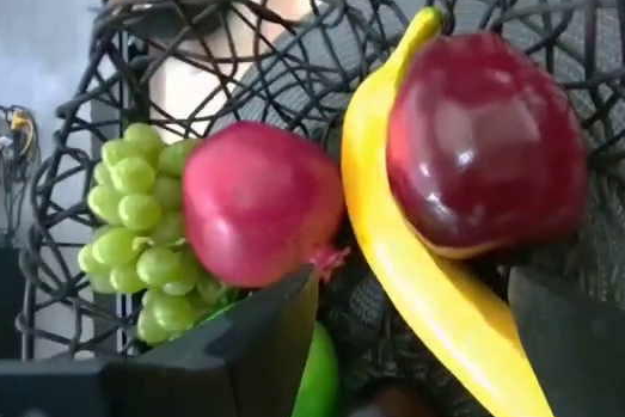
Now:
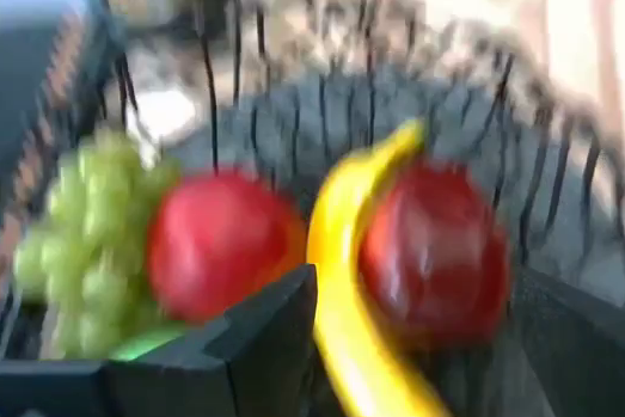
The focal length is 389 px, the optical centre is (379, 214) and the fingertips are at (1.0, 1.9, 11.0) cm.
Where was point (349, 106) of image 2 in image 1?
[354, 24]
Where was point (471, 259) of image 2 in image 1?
[524, 137]
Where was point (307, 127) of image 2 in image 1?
[317, 62]
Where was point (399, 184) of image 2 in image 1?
[412, 77]
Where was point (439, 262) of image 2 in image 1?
[482, 152]
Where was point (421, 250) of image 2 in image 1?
[456, 148]
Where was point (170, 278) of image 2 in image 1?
[206, 247]
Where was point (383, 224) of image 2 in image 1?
[402, 127]
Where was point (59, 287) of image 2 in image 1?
[121, 280]
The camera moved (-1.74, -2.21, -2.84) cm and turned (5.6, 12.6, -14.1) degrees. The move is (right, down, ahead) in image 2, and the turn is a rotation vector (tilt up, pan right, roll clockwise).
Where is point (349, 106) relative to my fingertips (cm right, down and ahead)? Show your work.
Same point in image 1: (354, 24)
Lens distortion: small
Without the rotation = (354, 24) rotated by (-5.6, -12.6, 14.1) degrees = (312, 54)
Shift in y = 54 - 106 = -52 px
Pixels from centre = 54 - 214 = -160 px
Depth = (focal length * move down - pixels from centre * move ahead) / shift = (389 * (-2.21) - (-160) * (-2.84)) / (-52) = (-859.69 - 454.4) / (-52) = -1314.09 / (-52) = 25.3 cm
Right of the camera = (x - centre x) * depth / focal length = (349 - 379) * 25.3 / 389 = -2.0 cm
Down from the camera = (y - centre y) * depth / focal length = (106 - 214) * 25.3 / 389 = -7.0 cm
Offset = (right, down, depth) - fingertips = (-2.0, -7.0, 25.3) - (1.0, 1.9, 11.0) = (-3.0, -8.9, 14.3) cm
Is that point where the fingertips would close? no
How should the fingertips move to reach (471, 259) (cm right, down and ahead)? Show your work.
Same point in image 1: (524, 137)
Lens distortion: small
Without the rotation = (524, 137) rotated by (-5.6, -12.6, 14.1) degrees = (441, 204)
Shift in y = 204 - 259 = -55 px
Pixels from centre = 204 - 214 = -10 px
Depth = (focal length * move down - pixels from centre * move ahead) / shift = (389 * (-2.21) - (-10) * (-2.84)) / (-55) = (-859.69 - 28.4) / (-55) = -888.09 / (-55) = 16.1 cm
Right of the camera = (x - centre x) * depth / focal length = (471 - 379) * 16.1 / 389 = 3.8 cm
Down from the camera = (y - centre y) * depth / focal length = (259 - 214) * 16.1 / 389 = 1.9 cm
Offset = (right, down, depth) - fingertips = (3.8, 1.9, 16.1) - (1.0, 1.9, 11.0) = (2.8, 0.0, 5.1) cm
Is that point where the fingertips would close? no
